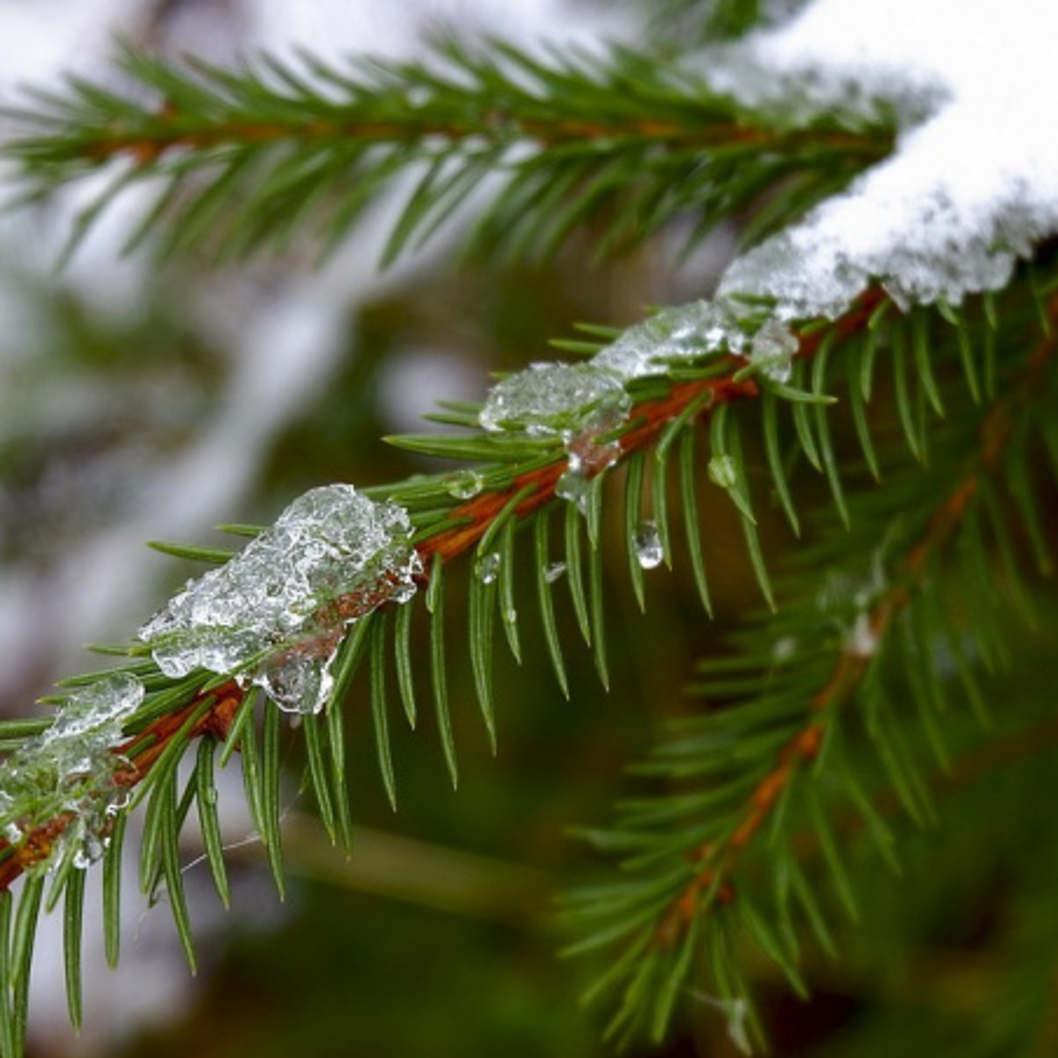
Prompt: is the ice crystal located at (291, 598) more distant from the lens than the spruce branch located at (429, 150)
Return a boolean.
Response: False

Prompt: is the spot at pixel (268, 684) more distant from the lens than the spot at pixel (843, 691)
Return a boolean.
Response: False

Prompt: If I'm looking through this camera, how far away is the reddish branch stem located at (850, 656) in inches? Leave out the unit.
Response: 8.1

Prompt: Range to the spot at pixel (752, 839) in inches? Leave out the unit.
Response: 8.0

